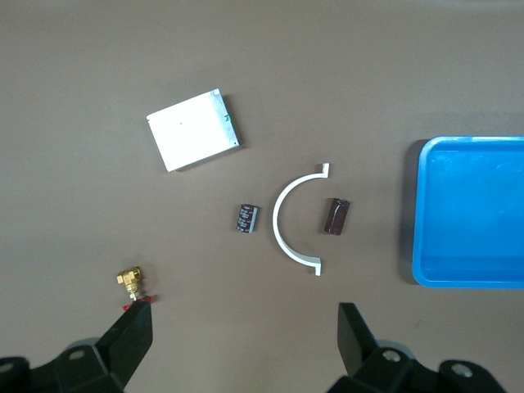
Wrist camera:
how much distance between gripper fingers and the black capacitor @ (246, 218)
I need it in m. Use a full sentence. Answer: The gap between the jaw tips and the black capacitor @ (246, 218) is about 0.393 m.
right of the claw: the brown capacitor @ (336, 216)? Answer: Yes.
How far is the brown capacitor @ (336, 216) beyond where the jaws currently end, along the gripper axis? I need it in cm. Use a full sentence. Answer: Projected onto the approach axis, the distance from the fingertips to the brown capacitor @ (336, 216) comes to 38.9 cm.
